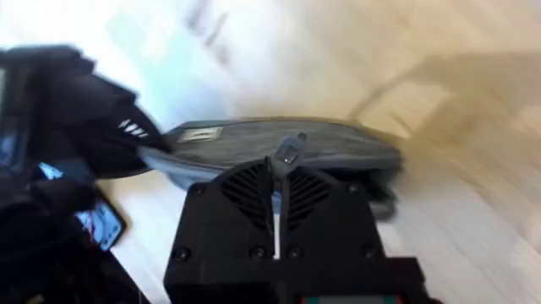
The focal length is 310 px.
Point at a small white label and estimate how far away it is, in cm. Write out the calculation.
Pixel: (207, 134)
Endpoints: (181, 135), (219, 133)
Span in the image = sqrt((219 - 181)^2 + (135 - 133)^2) = 38 px
Real span ≈ 3.9 cm
Distance = focal length * real span / span in the image = 310 * 3.9 / 38 = 31.8 cm
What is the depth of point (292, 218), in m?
0.14
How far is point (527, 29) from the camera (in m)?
0.24
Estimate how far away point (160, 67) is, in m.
0.39
